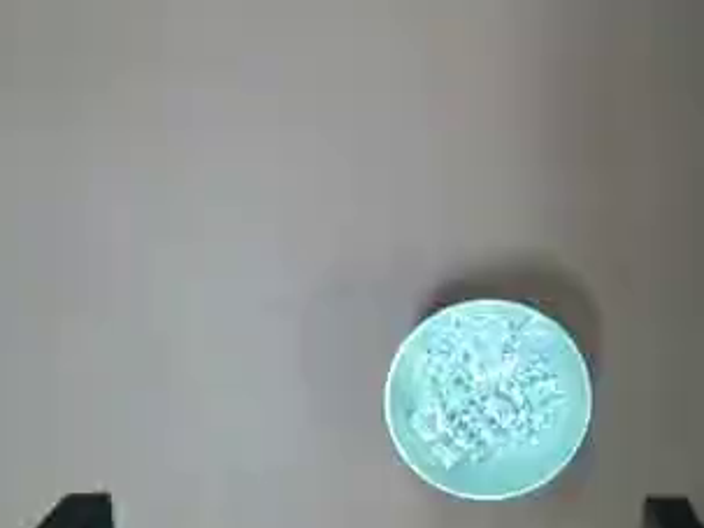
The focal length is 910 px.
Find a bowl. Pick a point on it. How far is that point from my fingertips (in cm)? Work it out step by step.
Where the fingertips would meet: pixel (383, 510), depth ≈ 15.6 cm
Bowl: pixel (554, 447), depth ≈ 61.2 cm
Ahead = object depth - fingertip depth = 61.2 - 15.6 = 45.6 cm
Right of the fingertips ≈ 9.2 cm
Down from the fingertips ≈ 10.6 cm
Distance = √(ahead² + right² + down²) = √(45.6² + 9.2² + 10.6²) = 47.7 cm
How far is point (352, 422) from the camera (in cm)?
64.8
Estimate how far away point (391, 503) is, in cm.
65.5
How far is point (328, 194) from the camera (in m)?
0.631
